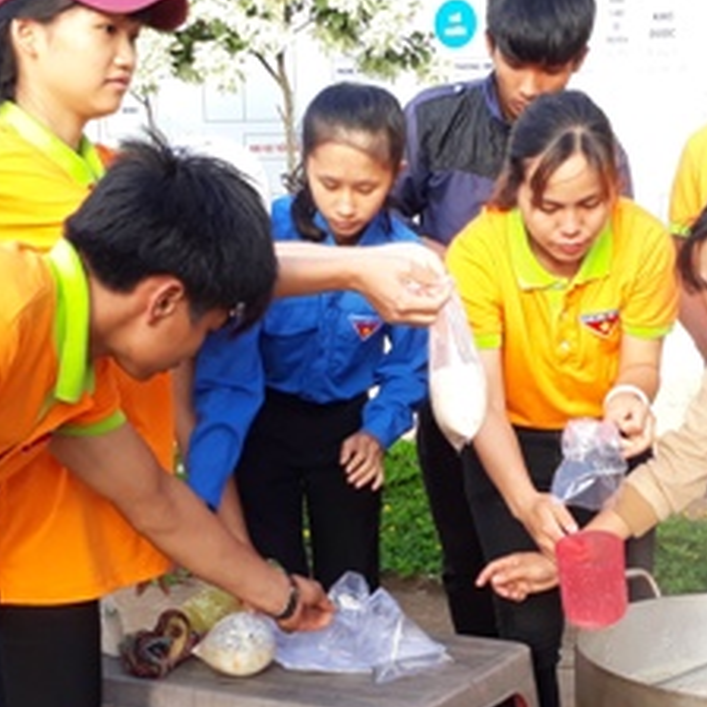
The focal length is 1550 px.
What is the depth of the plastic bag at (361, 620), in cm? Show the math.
Endpoints: (275, 647), (445, 647)
Physical size: about 33.4 cm
Size in pixels = 445 - 275 = 170 px
Depth = focal length * physical size / size in pixels = 1550 * 33.4 / 170 = 304.5 cm
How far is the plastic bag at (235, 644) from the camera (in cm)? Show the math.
Endpoints: (194, 647), (276, 647)
Physical size: about 15.7 cm
Size in pixels = 276 - 194 = 82 px
Depth = focal length * physical size / size in pixels = 1550 * 15.7 / 82 = 296.8 cm
